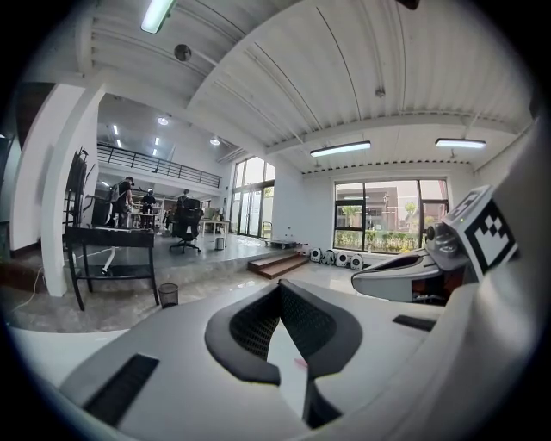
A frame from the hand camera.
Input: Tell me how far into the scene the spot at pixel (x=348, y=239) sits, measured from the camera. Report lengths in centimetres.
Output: ~342 cm.
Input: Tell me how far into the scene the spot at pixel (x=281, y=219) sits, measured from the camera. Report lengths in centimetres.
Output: ~439 cm.
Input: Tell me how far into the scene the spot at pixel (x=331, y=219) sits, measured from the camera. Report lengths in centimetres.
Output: ~351 cm.
